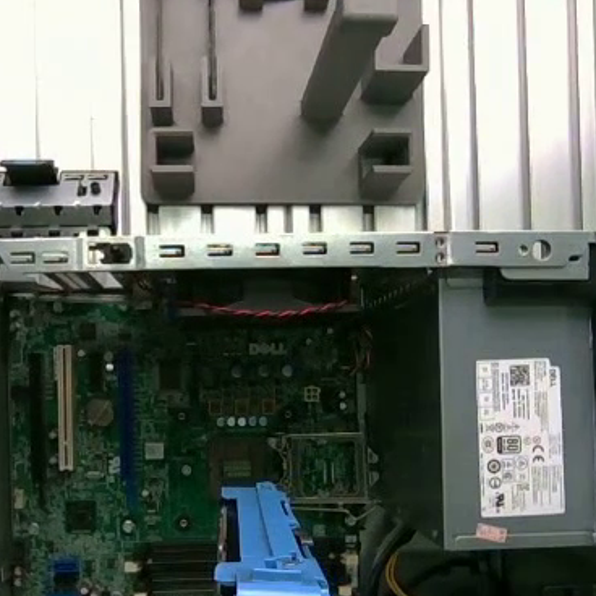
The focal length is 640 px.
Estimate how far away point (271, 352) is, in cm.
45.2
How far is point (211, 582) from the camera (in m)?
0.45
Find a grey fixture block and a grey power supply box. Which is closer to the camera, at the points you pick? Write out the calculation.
Grey fixture block: pixel (280, 97), depth ≈ 46.5 cm
Grey power supply box: pixel (517, 417), depth ≈ 31.5 cm
Comparison: 31.5 < 46.5
Closer: grey power supply box
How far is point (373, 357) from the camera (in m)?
0.44
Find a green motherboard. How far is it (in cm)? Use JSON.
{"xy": [182, 439], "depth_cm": 45.0}
